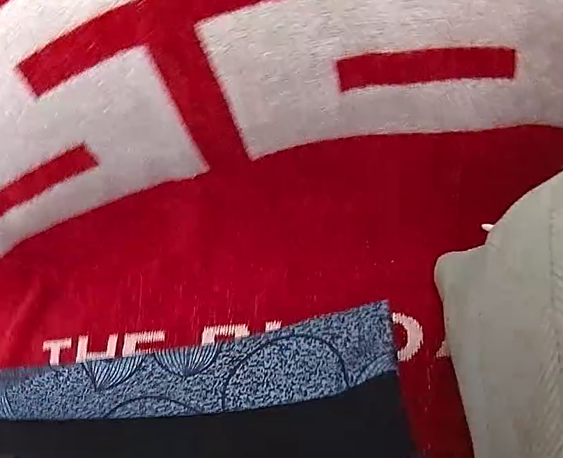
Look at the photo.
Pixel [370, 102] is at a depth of 0.165 metres.
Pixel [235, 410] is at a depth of 0.201 metres.
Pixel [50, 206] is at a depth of 0.191 metres.
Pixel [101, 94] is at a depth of 0.147 metres.
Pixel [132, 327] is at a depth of 0.243 metres.
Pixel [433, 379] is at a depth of 0.193 metres.
